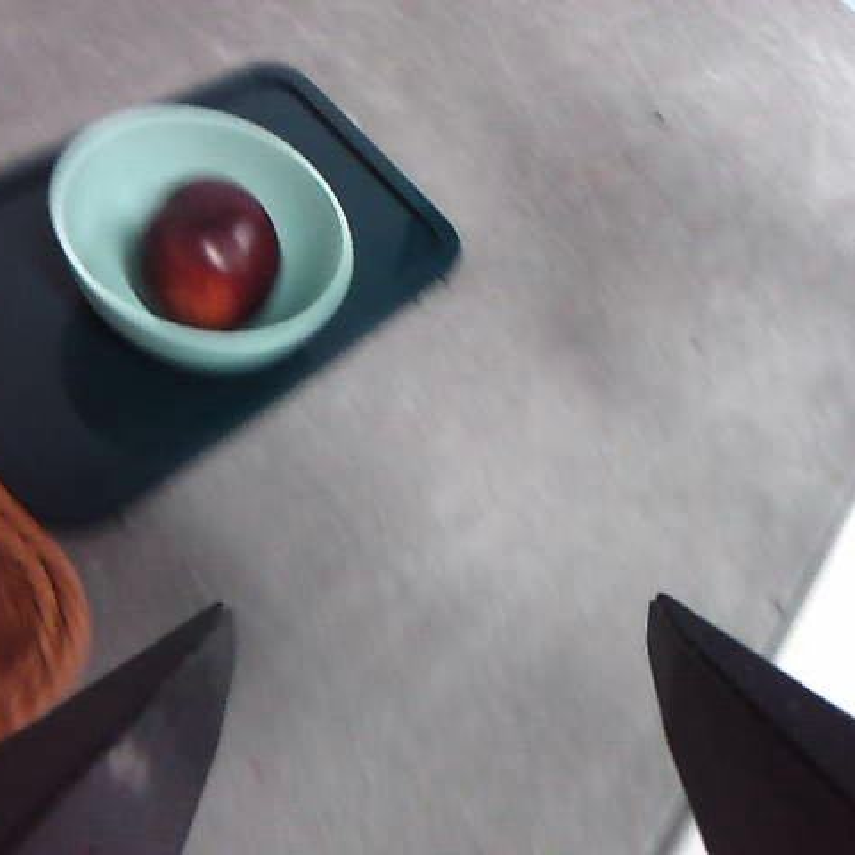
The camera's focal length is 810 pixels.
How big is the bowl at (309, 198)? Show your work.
True size: about 12.7 cm
Edge pixels: (92, 125), (305, 338)
Size in the image = sqrt((305 - 92)^2 + (338 - 125)^2) = 301 px
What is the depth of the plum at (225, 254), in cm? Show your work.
True size: about 5.8 cm
Edge pixels: (143, 254), (278, 254)
Size in the image = 278 - 143 = 135 px
Distance = focal length * true size / size in the image = 810 * 5.8 / 135 = 34.8 cm
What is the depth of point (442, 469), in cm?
40.2
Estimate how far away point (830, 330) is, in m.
0.562
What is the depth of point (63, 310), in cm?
36.7
